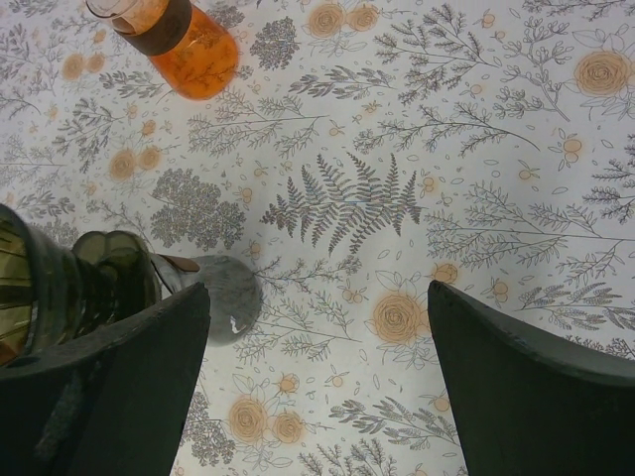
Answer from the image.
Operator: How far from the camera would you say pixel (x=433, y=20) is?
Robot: About 37.0 centimeters from the camera.
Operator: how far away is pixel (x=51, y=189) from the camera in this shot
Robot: I'd estimate 49.9 centimeters.
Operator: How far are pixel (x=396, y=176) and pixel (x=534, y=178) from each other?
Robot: It comes to 11.5 centimeters.
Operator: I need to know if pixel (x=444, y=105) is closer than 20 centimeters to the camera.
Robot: No.
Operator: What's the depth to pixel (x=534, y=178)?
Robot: Approximately 32.1 centimeters.
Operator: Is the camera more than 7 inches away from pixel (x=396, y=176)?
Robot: Yes.
